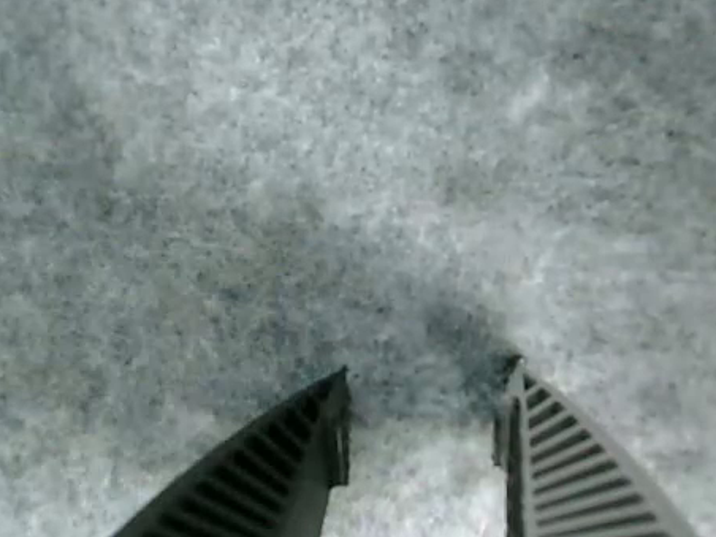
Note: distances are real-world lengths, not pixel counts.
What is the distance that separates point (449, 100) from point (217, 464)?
65mm

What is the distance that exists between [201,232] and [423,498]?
2.31 inches

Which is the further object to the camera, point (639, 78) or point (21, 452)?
point (21, 452)

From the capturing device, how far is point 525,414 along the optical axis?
0.103 meters

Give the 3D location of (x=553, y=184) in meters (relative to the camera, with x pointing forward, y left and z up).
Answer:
(0.113, -0.031, 0.013)

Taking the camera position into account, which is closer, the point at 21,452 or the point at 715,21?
the point at 715,21

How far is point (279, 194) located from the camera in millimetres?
118

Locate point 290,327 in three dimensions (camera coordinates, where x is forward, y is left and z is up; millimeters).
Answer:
(119, 11, -10)

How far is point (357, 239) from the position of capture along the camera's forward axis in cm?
11.7

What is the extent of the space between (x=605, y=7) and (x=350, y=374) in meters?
0.070

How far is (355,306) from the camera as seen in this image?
0.387 feet

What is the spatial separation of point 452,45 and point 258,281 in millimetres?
49

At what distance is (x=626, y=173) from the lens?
11.1 centimetres

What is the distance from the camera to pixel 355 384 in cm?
12.0

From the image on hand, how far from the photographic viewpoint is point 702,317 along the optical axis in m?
0.113

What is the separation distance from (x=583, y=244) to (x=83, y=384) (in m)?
0.089

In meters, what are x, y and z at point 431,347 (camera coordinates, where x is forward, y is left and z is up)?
(0.118, -0.012, -0.013)

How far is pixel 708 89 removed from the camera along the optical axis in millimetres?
108

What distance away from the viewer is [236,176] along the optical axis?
0.118m

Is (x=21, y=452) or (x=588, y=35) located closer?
(x=588, y=35)

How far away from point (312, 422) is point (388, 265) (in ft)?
0.092
